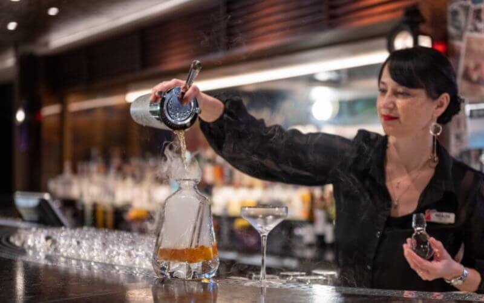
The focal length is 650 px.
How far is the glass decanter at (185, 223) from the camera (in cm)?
139.2
